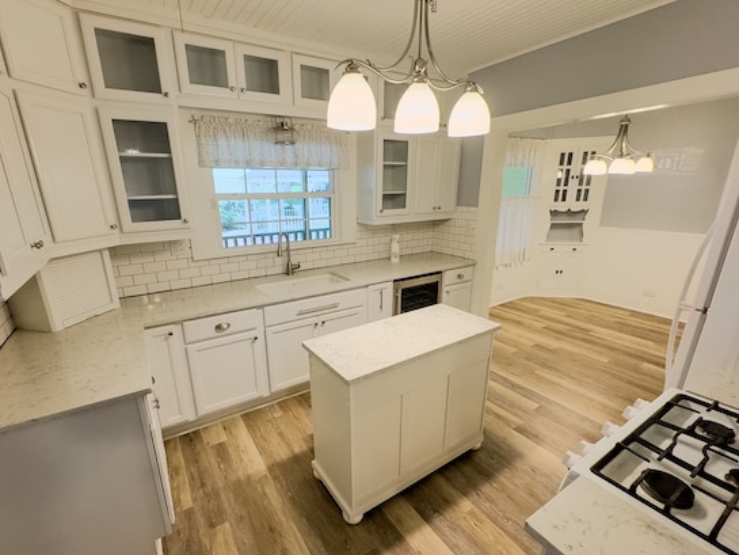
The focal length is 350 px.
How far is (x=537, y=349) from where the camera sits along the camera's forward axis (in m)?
3.72

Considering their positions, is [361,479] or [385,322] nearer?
[361,479]

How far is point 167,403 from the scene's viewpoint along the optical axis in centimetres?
206

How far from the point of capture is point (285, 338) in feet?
8.12

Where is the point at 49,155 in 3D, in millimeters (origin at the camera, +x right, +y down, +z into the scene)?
(-1561, -589, 1601)

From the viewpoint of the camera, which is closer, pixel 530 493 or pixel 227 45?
pixel 530 493

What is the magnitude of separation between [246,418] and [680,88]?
138 inches

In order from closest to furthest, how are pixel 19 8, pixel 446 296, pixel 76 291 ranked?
1. pixel 19 8
2. pixel 76 291
3. pixel 446 296

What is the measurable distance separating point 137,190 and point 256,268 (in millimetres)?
998

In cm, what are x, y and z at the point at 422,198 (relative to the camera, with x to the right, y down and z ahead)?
(50, -76, 348)

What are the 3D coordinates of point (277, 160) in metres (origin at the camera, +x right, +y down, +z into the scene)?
(-0.73, -0.90, 2.70)

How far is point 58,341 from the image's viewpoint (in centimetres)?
164

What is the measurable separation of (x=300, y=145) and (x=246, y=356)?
1692mm

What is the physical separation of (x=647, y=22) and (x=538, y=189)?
9.42 feet

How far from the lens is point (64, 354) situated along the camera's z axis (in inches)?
59.6

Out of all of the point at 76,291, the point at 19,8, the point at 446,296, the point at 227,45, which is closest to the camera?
the point at 19,8

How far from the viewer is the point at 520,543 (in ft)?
5.39

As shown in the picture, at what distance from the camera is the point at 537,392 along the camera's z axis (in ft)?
9.57

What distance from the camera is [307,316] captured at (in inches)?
100

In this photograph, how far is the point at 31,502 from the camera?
1.13m

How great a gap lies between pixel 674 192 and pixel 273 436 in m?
5.33

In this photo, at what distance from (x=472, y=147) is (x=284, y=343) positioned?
2619mm

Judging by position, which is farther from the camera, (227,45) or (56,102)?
(227,45)
